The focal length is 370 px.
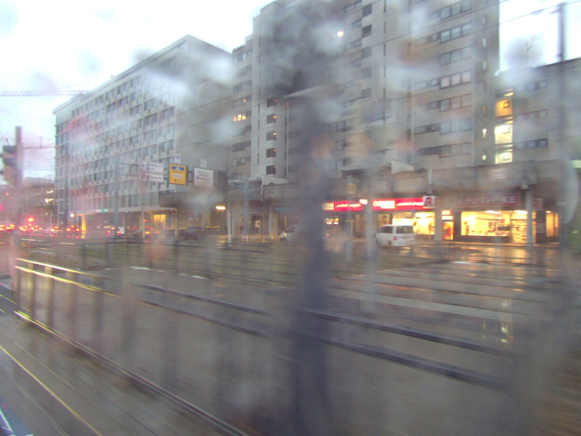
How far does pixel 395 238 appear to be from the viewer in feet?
94.3

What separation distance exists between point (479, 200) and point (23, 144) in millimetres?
32532

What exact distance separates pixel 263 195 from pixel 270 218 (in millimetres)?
3168

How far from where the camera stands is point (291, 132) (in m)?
2.22

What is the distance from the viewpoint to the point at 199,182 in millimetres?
37701

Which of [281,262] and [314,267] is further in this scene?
[281,262]

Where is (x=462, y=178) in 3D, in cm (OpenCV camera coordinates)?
(1449, -326, 3153)

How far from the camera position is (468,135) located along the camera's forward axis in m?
43.5

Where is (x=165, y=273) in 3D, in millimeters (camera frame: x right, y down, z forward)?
(-3607, 1569, 10837)

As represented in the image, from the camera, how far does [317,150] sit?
58.3 meters

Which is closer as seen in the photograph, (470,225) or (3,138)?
(3,138)

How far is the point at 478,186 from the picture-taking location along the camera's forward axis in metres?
30.7

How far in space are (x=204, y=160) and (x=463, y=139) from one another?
2985cm

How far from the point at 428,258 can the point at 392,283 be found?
622 cm

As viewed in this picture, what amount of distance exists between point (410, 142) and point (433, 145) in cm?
318

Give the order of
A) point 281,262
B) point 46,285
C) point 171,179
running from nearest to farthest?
point 46,285 < point 281,262 < point 171,179

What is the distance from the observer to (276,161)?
61.9 metres

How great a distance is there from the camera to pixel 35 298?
24.6 feet

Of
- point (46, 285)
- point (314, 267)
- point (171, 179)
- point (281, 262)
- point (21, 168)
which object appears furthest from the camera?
point (171, 179)

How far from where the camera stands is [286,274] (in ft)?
37.7

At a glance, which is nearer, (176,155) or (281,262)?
(281,262)

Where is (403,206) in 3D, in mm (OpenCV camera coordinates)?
(11054, -1091, 36506)

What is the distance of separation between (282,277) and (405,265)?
635 centimetres
